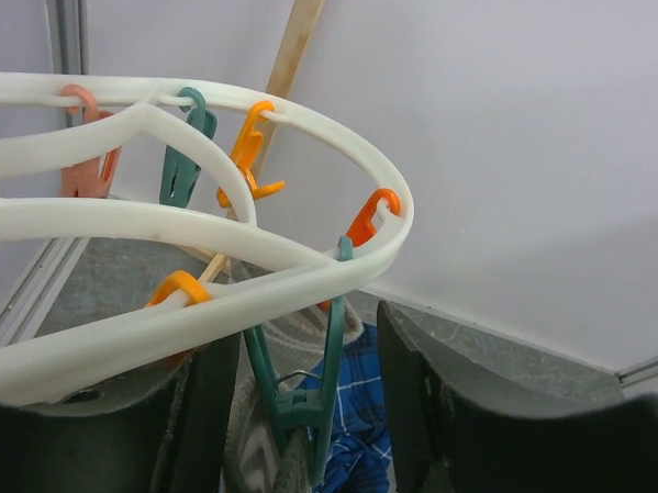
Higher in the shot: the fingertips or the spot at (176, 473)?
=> The fingertips
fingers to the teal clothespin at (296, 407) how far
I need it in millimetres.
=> Approx. 31 millimetres
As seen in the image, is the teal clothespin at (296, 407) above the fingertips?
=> No
